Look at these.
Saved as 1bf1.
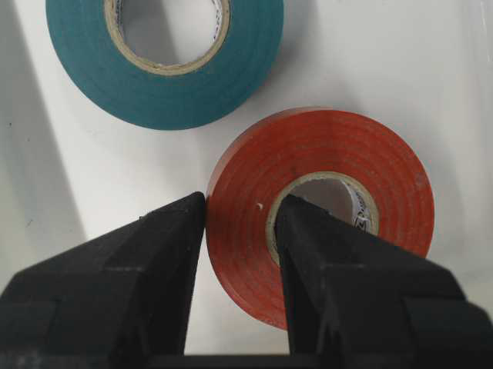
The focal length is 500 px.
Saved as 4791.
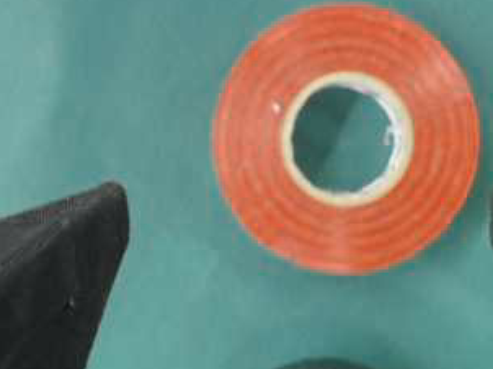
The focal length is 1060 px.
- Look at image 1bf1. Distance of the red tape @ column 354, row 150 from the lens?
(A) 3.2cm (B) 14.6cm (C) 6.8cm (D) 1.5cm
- (B)
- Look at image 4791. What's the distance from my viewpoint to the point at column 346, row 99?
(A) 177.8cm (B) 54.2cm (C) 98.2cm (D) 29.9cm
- (D)
